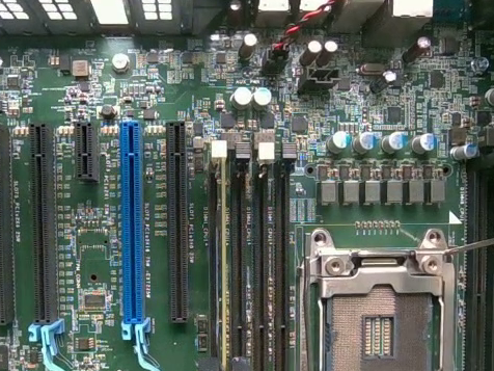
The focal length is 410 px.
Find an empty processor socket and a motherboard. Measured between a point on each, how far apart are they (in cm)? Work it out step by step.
Empty processor socket: pixel (382, 322), depth: about 19.7 cm
Motherboard: pixel (98, 248), depth: about 19.4 cm
Offset across the image: about 14.1 cm
Depth offset = 19.7 - 19.4 = 0.3 cm
Total distance = sqrt(offset across the image^2 + depth offset^2) = sqrt(14.1^2 + 0.3^2) = 14.1 cm
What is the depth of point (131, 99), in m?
0.192
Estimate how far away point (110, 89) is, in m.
0.191
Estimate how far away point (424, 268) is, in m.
0.192
